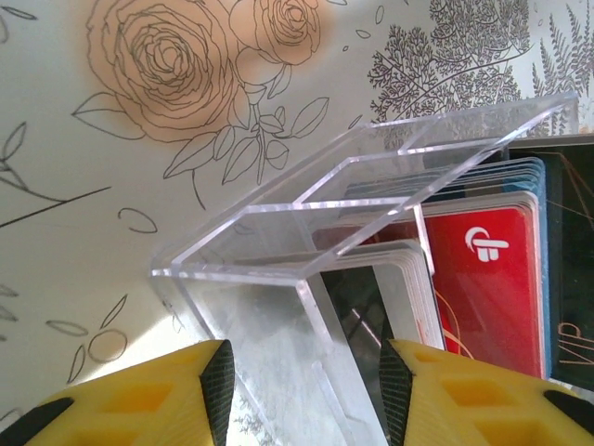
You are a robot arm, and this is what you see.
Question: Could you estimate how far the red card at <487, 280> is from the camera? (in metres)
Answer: 0.096 metres

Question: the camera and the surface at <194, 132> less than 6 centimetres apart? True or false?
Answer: false

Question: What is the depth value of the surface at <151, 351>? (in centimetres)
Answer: 10.2 centimetres

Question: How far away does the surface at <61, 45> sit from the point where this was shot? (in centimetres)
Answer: 7.9 centimetres

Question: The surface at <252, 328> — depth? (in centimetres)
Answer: 10.9 centimetres

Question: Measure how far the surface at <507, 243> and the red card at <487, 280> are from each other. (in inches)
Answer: 0.5 inches

